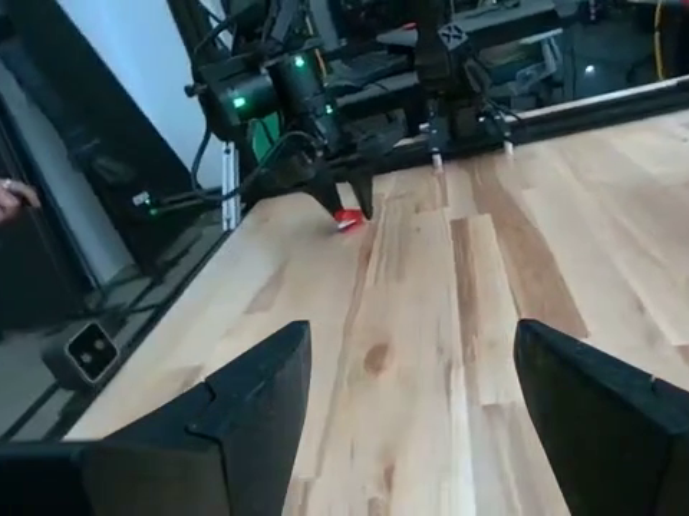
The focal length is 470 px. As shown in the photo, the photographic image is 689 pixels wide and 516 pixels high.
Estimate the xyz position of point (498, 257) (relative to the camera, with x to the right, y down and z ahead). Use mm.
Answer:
(145, -1, 430)

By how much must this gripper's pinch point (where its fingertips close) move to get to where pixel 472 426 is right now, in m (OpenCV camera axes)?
(0.059, 0.082, 0.166)

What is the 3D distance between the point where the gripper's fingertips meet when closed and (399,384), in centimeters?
22.7

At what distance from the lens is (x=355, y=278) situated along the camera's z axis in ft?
1.544

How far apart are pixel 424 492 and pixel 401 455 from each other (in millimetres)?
28

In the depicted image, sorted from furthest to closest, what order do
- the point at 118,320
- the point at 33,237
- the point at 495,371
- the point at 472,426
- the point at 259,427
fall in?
the point at 33,237, the point at 118,320, the point at 495,371, the point at 472,426, the point at 259,427

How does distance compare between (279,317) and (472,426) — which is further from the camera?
(279,317)

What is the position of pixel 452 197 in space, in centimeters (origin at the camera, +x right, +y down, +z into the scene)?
(13.7, -7.7, 58.3)

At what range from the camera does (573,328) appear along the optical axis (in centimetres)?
31.9

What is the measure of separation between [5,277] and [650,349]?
9.947 feet

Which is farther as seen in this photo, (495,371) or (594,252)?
(594,252)

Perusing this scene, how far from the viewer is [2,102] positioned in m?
2.375

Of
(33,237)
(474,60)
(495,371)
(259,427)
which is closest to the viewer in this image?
(259,427)

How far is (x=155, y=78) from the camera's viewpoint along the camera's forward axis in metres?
3.129

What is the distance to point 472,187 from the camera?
59.4 centimetres

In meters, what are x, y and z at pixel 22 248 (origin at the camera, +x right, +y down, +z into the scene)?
(-1.652, -0.047, 2.511)

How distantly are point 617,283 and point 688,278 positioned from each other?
0.155ft

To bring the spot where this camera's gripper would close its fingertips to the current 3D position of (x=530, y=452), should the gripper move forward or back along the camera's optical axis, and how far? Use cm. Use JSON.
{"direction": "forward", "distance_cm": 13.9}

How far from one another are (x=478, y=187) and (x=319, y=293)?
0.261 m

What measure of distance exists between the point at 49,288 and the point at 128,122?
1.029 m

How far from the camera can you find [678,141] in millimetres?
545

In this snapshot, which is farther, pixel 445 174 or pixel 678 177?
pixel 445 174

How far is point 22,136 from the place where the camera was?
2430mm

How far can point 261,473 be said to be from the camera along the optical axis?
0.074 m

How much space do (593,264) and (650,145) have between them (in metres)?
0.288

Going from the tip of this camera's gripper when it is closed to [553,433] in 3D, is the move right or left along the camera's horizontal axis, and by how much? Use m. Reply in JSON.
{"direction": "right", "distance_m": 0.022}

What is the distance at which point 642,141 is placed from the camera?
57.3 centimetres
